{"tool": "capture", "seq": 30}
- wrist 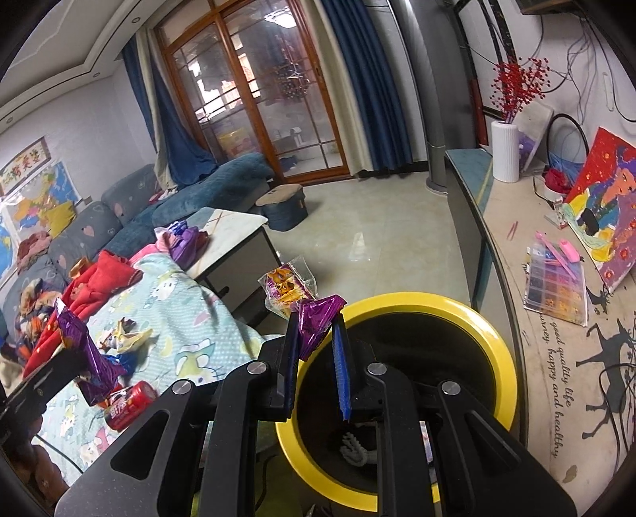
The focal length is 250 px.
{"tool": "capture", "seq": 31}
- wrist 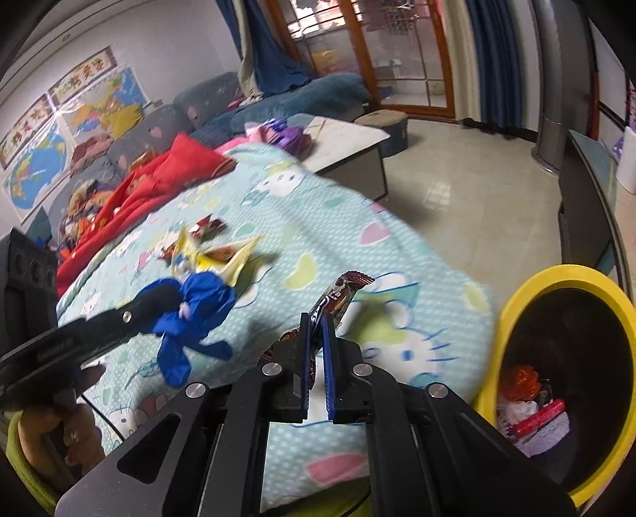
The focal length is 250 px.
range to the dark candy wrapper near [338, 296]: 5.4 inches
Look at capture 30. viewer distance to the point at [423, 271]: 40.3 inches
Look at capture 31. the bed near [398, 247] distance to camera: 7.8 inches
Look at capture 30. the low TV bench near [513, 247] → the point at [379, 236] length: 36.8 inches
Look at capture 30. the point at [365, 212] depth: 61.5 inches
